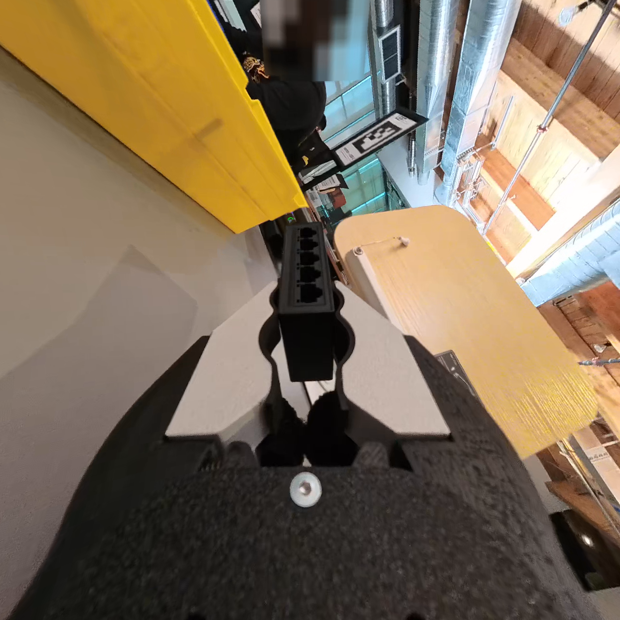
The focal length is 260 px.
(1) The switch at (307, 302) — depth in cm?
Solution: Maybe 11.8 cm.
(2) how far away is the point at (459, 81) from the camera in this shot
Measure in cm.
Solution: I'd estimate 302.9 cm.
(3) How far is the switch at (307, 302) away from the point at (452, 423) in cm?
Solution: roughly 7.2 cm
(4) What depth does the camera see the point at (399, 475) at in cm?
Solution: 5.2 cm, roughly.
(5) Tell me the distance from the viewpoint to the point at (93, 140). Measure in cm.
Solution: It's roughly 17.8 cm from the lens.
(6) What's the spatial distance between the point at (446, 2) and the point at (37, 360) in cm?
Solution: ~437.5 cm
